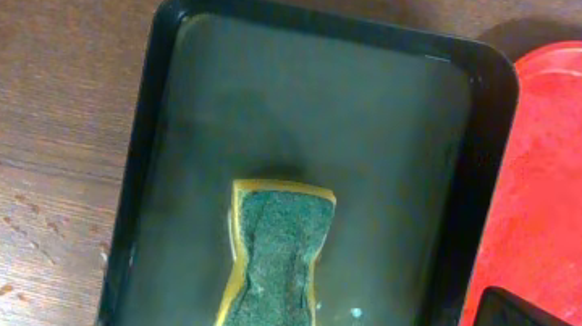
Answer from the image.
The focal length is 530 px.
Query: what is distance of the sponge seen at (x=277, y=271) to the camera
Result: ~29.0cm.
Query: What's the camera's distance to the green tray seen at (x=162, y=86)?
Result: ~29.5cm.
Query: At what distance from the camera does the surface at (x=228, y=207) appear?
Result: ~31.1cm.
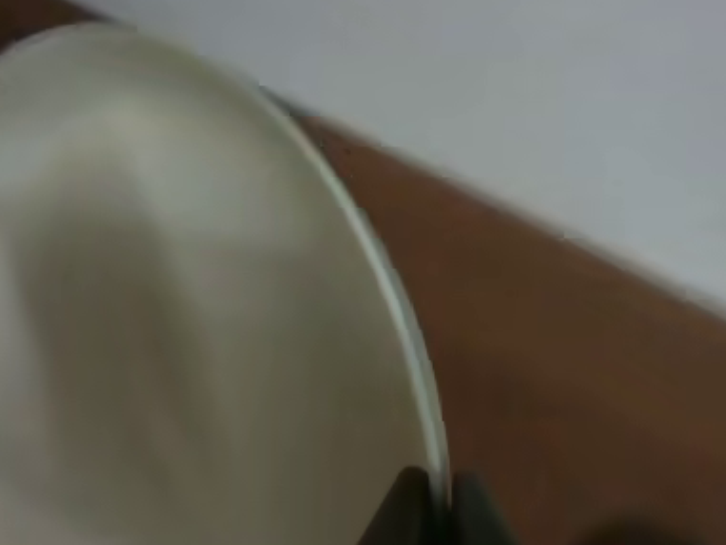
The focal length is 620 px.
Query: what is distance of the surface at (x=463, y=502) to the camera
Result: ~7.8cm.
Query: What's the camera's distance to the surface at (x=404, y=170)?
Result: ~52.1cm.
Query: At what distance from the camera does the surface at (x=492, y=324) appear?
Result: ~45.7cm.
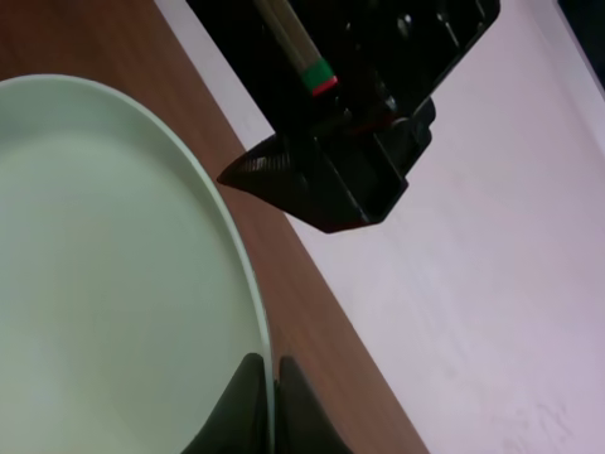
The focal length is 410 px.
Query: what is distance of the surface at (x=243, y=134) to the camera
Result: ~59.0cm.
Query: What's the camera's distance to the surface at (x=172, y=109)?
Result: ~50.1cm.
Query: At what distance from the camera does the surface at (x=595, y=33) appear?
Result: ~42.6cm.
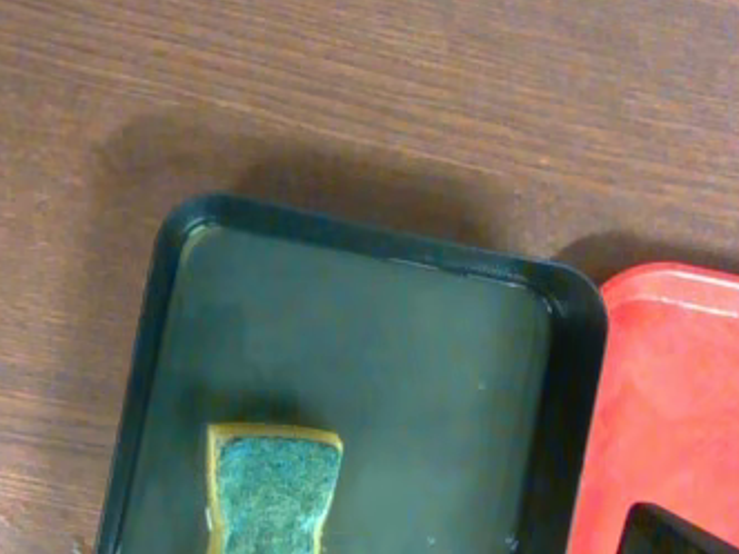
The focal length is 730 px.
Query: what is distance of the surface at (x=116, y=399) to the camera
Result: ~30.9cm.
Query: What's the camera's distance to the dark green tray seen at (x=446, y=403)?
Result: ~33.6cm.
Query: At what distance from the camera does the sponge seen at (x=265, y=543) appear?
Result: ~29.0cm.
